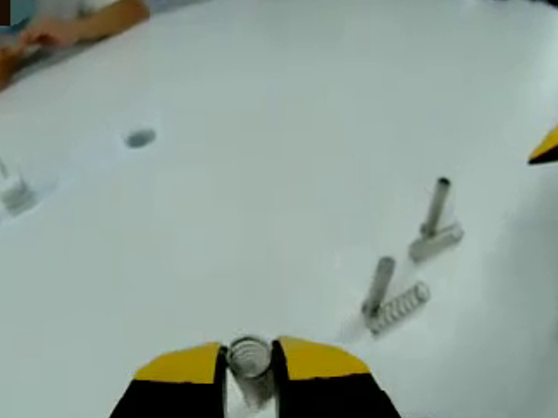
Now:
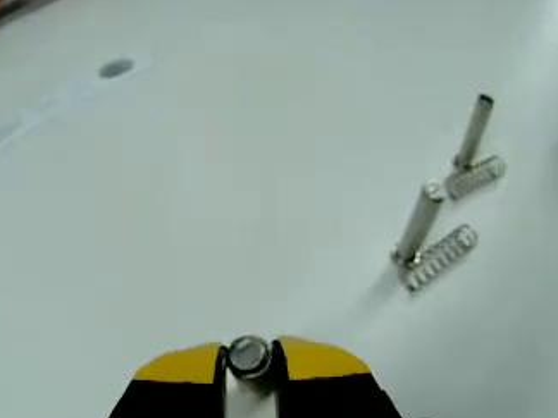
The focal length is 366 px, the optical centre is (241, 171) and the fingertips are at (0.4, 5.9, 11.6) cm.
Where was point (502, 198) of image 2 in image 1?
[458, 260]
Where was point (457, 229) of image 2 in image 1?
[414, 286]
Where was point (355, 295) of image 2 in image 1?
[331, 335]
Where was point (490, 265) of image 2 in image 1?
[444, 316]
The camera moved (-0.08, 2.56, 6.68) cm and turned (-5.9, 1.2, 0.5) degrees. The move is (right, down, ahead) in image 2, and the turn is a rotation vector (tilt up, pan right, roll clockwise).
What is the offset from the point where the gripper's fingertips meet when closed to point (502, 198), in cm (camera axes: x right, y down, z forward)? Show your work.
Same point in image 1: (458, 260)
Lens distortion: too large to triangulate
Depth ≈ 20.2 cm
Right of the camera ≈ 17.6 cm
Down from the camera ≈ 1.8 cm
From the fingertips = (right, down, depth) − fingertips = (17.6, 1.8, 20.2) − (0.4, 5.9, 11.6) = (17.2, -4.1, 8.6) cm
If I closed now, would that point be between the fingertips? no
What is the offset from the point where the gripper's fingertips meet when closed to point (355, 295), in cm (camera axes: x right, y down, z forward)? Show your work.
Same point in image 1: (331, 335)
Lens distortion: noticeable, but triangulation still works here
Without the rotation = (331, 335) rotated by (5.9, -1.2, -0.5) degrees = (321, 290)
Shift in x = 321 − 355 = -34 px
Pixels from centre = 321 − 241 = 80 px
Depth = (focal length × move right − pixels from centre × move ahead) ÷ shift = (366 × (-0.08) − 80 × 6.68) ÷ (-34) = (-29.28 − 534.4) ÷ (-34) = -563.68 ÷ (-34) = 16.6 cm
Right of the camera ≈ 5.6 cm
Down from the camera ≈ 6.0 cm
From the fingertips = (right, down, depth) − fingertips = (5.6, 6.0, 16.6) − (0.4, 5.9, 11.6) = (5.2, 0.1, 5.0) cm
If I closed now, would that point be between the fingertips? no
